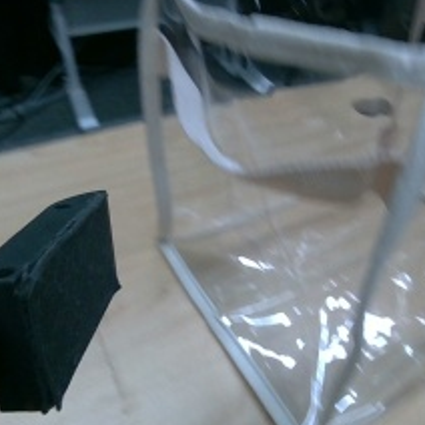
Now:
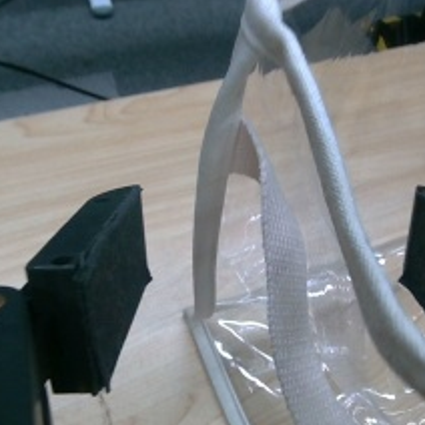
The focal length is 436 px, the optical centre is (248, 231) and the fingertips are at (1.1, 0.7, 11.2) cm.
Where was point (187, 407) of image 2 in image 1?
[160, 296]
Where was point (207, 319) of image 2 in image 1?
[174, 244]
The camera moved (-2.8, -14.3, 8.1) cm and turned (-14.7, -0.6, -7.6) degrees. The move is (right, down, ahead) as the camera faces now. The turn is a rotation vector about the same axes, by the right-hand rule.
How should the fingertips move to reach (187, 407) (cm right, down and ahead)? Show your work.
Same point in image 1: (160, 296)
Lens distortion: small
With the camera's turn undone = (160, 296) rotated by (14.7, 0.6, 7.6) degrees = (165, 172)
Shift in y = 172 − 407 = -235 px
Pixels from centre = 172 − 231 = -59 px
Depth = (focal length × move down − pixels from centre × move ahead) / shift = (436 × (-14.3) − (-59) × 8.1) / (-235) = (-6234.8 − (-477.9)) / (-235) = -5756.9 / (-235) = 24.5 cm
Right of the camera = (x − centre x) × depth / focal length = (187 − 248) × 24.5 / 436 = -3.4 cm
Down from the camera = (y − centre y) × depth / focal length = (407 − 231) × 24.5 / 436 = 9.9 cm
Offset = (right, down, depth) − fingertips = (-3.4, 9.9, 24.5) − (1.1, 0.7, 11.2) = (-4.5, 9.2, 13.3) cm
Would closing now pinch that exact spot? no
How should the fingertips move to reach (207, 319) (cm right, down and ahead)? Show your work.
Same point in image 1: (174, 244)
Lens distortion: small
With the camera's turn undone = (174, 244) rotated by (14.7, 0.6, 7.6) degrees = (183, 121)
Shift in y = 121 − 319 = -198 px
Pixels from centre = 121 − 231 = -110 px
Depth = (focal length × move down − pixels from centre × move ahead) / shift = (436 × (-14.3) − (-110) × 8.1) / (-198) = (-6234.8 − (-891)) / (-198) = -5343.8 / (-198) = 27.0 cm
Right of the camera = (x − centre x) × depth / focal length = (207 − 248) × 27.0 / 436 = -2.5 cm
Down from the camera = (y − centre y) × depth / focal length = (319 − 231) × 27.0 / 436 = 5.4 cm
Offset = (right, down, depth) − fingertips = (-2.5, 5.4, 27.0) − (1.1, 0.7, 11.2) = (-3.6, 4.7, 15.8) cm
Would closing now pinch that exact spot? no
